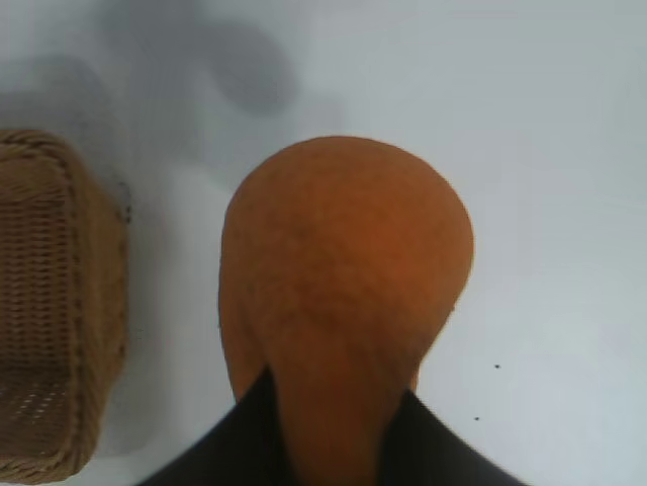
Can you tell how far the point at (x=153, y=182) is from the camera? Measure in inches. Roughly 14.4 in
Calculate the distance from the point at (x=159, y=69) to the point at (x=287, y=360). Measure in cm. Roughly 31.7 cm
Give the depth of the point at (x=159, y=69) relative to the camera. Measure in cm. Roughly 36.4 cm
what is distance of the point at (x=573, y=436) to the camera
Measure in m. Roughly 0.329 m
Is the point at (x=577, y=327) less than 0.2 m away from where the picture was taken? No
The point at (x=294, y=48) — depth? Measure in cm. Roughly 35.1 cm
